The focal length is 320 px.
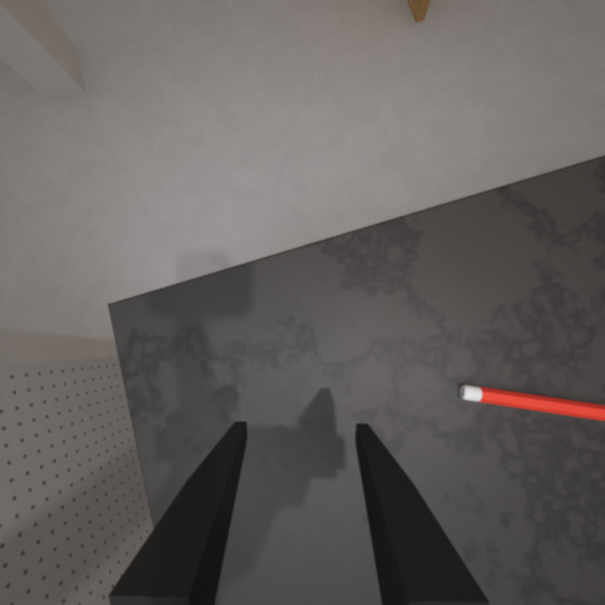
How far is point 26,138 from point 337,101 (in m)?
1.128

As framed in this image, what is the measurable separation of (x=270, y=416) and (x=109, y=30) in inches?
63.82

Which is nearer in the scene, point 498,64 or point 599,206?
point 599,206

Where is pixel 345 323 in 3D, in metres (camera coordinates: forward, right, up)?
(0.225, 0.030, -0.015)

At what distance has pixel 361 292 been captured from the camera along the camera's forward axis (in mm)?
227

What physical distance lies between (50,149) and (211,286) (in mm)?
1351

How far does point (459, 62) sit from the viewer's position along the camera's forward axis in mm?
1092

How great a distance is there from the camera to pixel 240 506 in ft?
0.705

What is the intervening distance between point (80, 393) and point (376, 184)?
97.3 cm

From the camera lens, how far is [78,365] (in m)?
0.505

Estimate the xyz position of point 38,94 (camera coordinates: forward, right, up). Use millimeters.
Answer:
(1178, -974, 767)

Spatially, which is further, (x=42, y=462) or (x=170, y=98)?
(x=170, y=98)

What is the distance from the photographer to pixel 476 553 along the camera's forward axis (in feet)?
0.665

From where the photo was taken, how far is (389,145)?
1.071m

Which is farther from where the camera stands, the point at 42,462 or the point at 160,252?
the point at 160,252

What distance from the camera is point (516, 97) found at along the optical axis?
1064mm

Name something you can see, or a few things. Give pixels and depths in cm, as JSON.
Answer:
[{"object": "pencil", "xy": [533, 402], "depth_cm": 20.3}]

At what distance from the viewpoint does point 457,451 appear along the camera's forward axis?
211 mm
